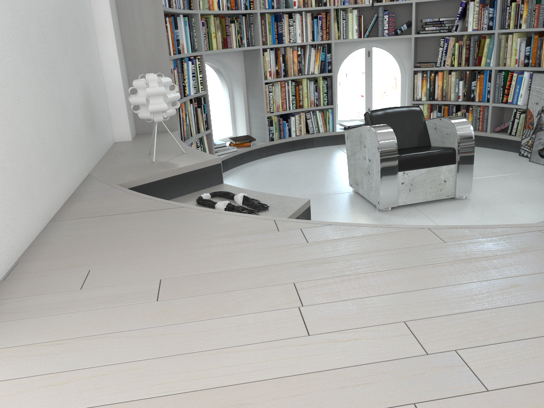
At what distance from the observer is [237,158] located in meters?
5.33

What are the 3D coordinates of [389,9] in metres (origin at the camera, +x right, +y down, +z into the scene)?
(1.43, -2.20, 5.76)

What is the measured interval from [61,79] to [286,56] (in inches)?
136

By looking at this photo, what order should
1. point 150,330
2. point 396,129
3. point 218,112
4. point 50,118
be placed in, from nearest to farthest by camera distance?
1. point 150,330
2. point 50,118
3. point 396,129
4. point 218,112

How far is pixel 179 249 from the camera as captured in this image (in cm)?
168

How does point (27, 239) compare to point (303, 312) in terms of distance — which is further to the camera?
point (27, 239)

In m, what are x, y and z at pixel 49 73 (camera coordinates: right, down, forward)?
(-1.07, -0.56, 2.26)

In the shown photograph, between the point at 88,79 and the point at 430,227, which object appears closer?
the point at 430,227

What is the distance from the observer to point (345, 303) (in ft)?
4.19

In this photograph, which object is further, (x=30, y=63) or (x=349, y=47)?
(x=349, y=47)

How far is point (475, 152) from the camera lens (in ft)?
17.2

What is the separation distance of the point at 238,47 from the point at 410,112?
206cm

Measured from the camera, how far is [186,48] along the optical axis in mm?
4424

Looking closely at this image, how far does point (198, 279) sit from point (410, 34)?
502 centimetres

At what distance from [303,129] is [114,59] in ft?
9.45

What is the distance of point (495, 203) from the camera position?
3754 mm

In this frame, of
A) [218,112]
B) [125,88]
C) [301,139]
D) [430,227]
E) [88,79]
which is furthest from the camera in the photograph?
[218,112]

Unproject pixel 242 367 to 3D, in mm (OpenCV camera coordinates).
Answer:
(-66, 400, 1058)

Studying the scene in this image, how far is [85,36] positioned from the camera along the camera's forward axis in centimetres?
306

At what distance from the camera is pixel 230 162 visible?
522 cm

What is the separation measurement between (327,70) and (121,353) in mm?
5079

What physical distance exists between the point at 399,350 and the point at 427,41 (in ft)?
17.7

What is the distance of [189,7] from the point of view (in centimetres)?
443
